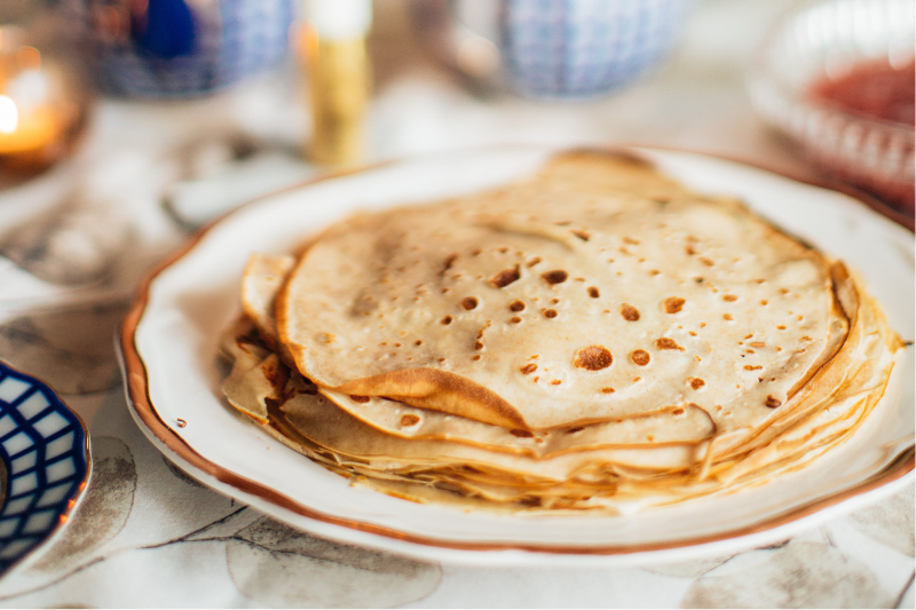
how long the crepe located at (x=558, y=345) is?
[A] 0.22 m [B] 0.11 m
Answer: [A] 0.22 m
